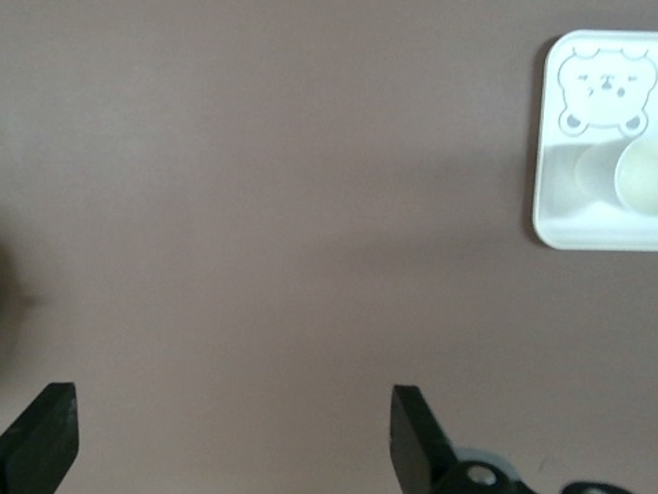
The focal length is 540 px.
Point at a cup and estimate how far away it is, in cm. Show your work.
Position in the image: (643, 175)
Opposite edges: (631, 141), (647, 215)
Size in pixels = sqrt((647 - 631)^2 + (215 - 141)^2) = 76 px
True size: about 6.8 cm
Depth = focal length * true size / size in pixels = 540 * 6.8 / 76 = 48.3 cm
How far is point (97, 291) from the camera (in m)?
0.572
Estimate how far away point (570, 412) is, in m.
0.587
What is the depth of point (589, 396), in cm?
58.5
